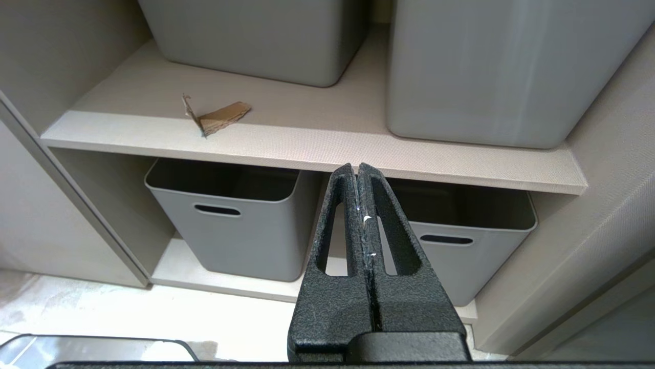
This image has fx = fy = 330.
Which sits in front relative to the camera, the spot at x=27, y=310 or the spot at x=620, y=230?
the spot at x=620, y=230
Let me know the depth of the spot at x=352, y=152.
430 mm
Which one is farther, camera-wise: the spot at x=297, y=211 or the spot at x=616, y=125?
the spot at x=297, y=211
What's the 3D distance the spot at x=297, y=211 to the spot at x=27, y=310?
661 mm
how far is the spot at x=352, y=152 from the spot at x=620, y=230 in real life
333 mm
